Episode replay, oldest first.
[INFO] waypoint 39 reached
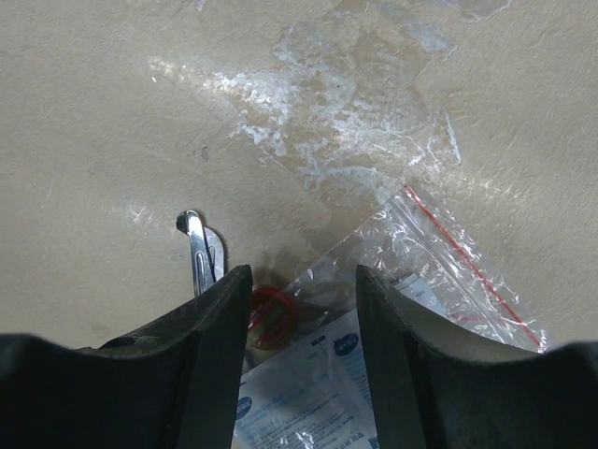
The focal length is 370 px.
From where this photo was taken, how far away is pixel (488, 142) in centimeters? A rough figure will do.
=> The distance between the lens and pixel (488, 142) is 14 cm.
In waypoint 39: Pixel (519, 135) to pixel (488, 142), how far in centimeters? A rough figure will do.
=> Pixel (519, 135) and pixel (488, 142) are 1 cm apart.
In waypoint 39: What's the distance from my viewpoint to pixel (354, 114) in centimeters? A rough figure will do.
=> From the lens, pixel (354, 114) is about 15 cm away.
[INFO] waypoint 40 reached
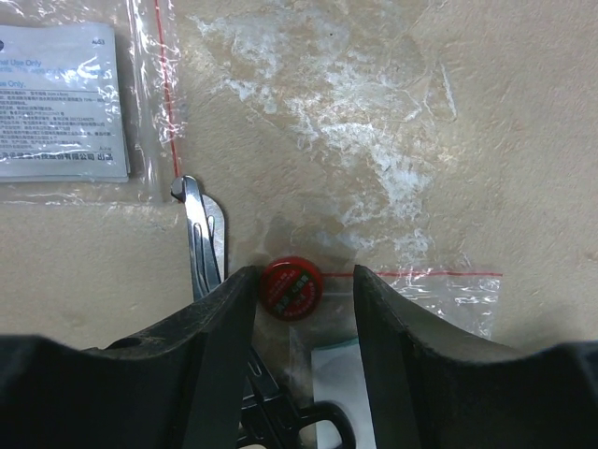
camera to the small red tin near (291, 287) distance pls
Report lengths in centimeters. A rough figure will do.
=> From the lens, the small red tin near (291, 287) is about 15 cm away.
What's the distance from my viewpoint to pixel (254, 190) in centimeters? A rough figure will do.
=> The camera sees pixel (254, 190) at a depth of 14 cm.
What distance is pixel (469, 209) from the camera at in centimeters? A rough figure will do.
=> Along the camera's viewing axis, pixel (469, 209) is 15 cm out.
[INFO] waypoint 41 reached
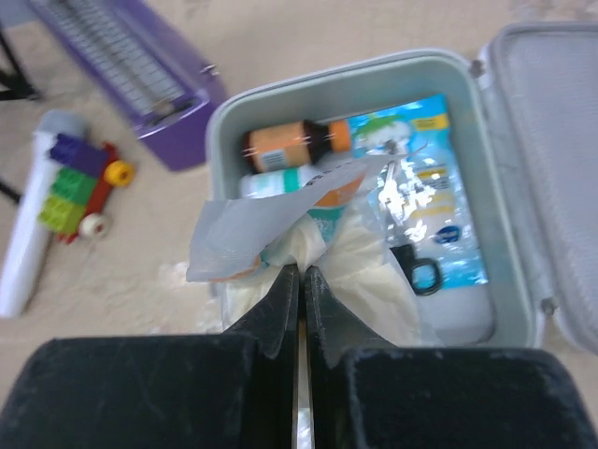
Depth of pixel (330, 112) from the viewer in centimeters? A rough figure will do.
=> The photo places pixel (330, 112) at a depth of 35 cm.
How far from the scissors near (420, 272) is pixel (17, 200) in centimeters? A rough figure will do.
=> Measured point to point, pixel (17, 200) and the scissors near (420, 272) are 44 cm apart.
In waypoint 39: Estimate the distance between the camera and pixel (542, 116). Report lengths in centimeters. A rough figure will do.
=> From where the picture was taken, pixel (542, 116) is about 14 cm away.
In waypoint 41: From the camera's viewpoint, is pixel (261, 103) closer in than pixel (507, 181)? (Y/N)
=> N
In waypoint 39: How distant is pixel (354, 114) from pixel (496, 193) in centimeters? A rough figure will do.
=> The distance of pixel (496, 193) from pixel (354, 114) is about 6 cm.
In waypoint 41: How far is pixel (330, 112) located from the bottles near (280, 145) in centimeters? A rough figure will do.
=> Taking depth into account, pixel (330, 112) and the bottles near (280, 145) are 6 cm apart.
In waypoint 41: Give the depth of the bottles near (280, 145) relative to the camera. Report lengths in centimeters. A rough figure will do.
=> The z-distance from the camera to the bottles near (280, 145) is 34 cm.
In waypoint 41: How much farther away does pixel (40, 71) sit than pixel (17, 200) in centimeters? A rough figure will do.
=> Measured from the camera, pixel (40, 71) sits behind pixel (17, 200) by 6 cm.
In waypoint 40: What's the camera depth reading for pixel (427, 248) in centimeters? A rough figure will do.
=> The photo places pixel (427, 248) at a depth of 15 cm.
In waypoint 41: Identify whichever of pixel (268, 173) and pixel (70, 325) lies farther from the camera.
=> Between pixel (268, 173) and pixel (70, 325), the object deeper in the scene is pixel (70, 325).
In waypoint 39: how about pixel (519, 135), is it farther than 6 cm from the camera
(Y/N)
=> Y
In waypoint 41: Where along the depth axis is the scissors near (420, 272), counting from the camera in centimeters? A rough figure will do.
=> From where the picture was taken, the scissors near (420, 272) are about 33 cm away.
